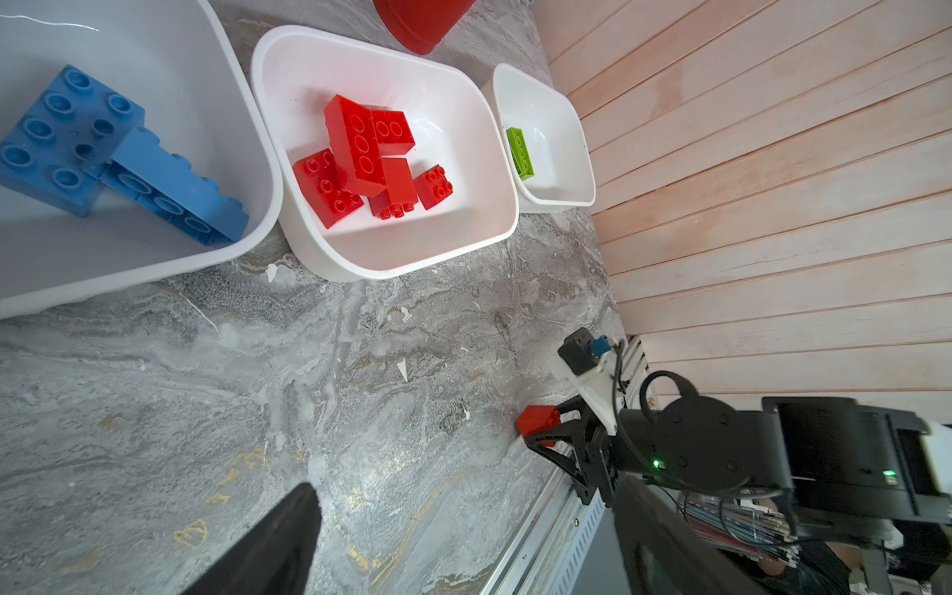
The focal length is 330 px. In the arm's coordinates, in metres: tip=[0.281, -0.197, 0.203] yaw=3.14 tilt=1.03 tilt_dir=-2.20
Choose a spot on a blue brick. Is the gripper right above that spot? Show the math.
Blue brick: pixel (84, 135)
Where the gripper would land: (274, 448)
Offset right in the image ≈ -0.118 m
Offset up in the image ≈ 0.149 m
Image right, in the arm's axes = (cos(yaw), sin(yaw)) = (cos(3.14), sin(3.14)) = (-1.000, 0.002)
Image up, in the arm's axes = (-sin(yaw), cos(yaw)) = (-0.002, -1.000)
Move = offset right × image right + offset up × image up = -0.118 × (-1.000, 0.002) + 0.149 × (-0.002, -1.000) = (0.118, -0.149) m
Target = tip + move = (0.281, -0.197) + (0.118, -0.149) = (0.399, -0.346) m
Distance to move = √(0.118² + (-0.149)²) = 0.190 m
Lined up (within 0.02 m)? 0.190 ≥ 0.02, so no
